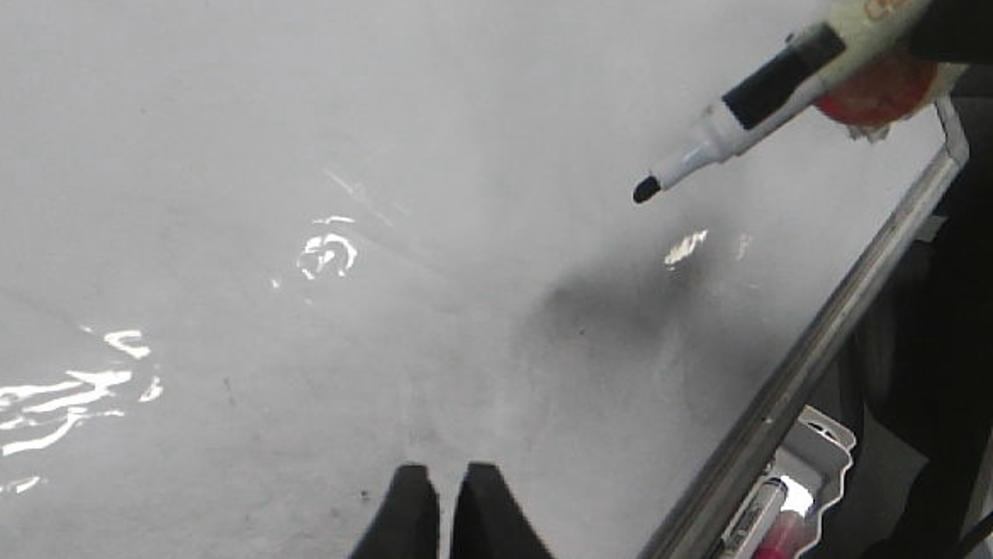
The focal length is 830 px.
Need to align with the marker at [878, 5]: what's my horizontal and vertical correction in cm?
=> 9.9 right, then 6.4 up
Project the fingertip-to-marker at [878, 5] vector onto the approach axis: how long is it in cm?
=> 10.3
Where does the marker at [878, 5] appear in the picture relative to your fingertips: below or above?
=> above
